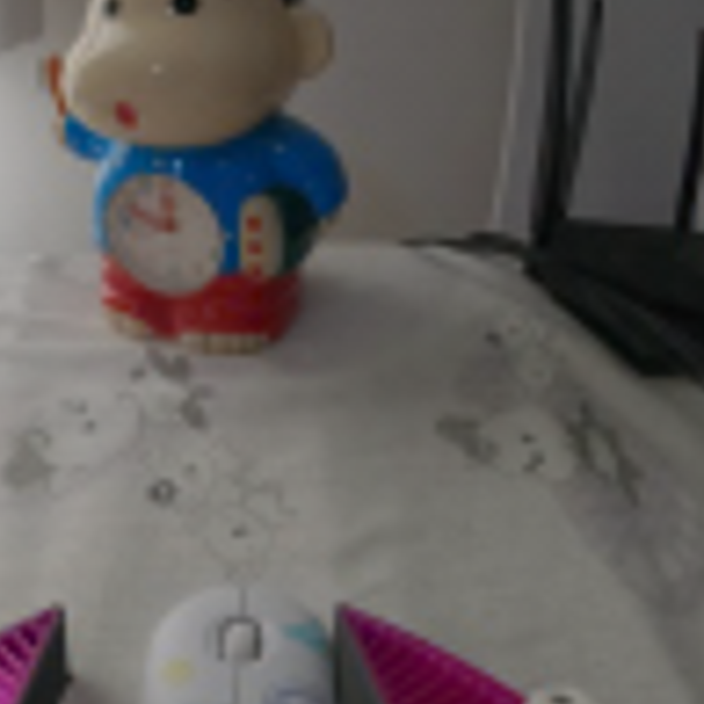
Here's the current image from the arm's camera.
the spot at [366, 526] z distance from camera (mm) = 250
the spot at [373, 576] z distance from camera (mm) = 230
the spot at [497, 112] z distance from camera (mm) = 640
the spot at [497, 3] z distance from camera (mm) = 580
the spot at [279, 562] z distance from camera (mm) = 229
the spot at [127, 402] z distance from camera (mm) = 289
